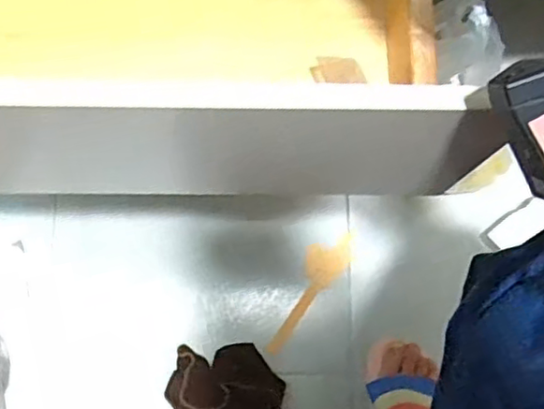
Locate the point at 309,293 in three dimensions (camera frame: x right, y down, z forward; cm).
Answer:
(5.1, 12.1, 85.1)

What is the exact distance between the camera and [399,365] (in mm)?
792

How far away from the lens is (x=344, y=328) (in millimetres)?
830

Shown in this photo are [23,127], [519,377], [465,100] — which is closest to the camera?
[465,100]

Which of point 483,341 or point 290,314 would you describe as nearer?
point 483,341

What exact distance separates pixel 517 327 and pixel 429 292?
459 millimetres

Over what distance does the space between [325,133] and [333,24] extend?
0.582ft

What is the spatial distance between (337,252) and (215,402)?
254 millimetres

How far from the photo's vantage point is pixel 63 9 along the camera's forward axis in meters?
0.525

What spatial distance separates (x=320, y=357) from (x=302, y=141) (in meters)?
0.297

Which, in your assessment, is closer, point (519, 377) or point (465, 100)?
point (465, 100)

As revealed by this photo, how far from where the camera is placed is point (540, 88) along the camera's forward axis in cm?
28.5

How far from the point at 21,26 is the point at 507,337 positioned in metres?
0.442

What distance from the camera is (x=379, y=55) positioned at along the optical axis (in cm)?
51.9

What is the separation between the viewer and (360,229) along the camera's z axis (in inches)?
33.74

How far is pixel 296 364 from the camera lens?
0.826m

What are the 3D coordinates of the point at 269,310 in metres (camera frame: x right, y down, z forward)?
(-0.004, 0.143, 0.846)

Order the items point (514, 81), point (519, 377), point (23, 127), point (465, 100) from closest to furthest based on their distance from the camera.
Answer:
1. point (514, 81)
2. point (465, 100)
3. point (519, 377)
4. point (23, 127)

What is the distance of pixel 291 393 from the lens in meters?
0.820

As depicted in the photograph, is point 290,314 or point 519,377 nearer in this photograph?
point 519,377

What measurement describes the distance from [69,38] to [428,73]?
29.4cm

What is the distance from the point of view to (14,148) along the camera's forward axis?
812mm

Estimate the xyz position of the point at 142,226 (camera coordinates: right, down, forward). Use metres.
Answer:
(-0.178, 0.030, 0.866)
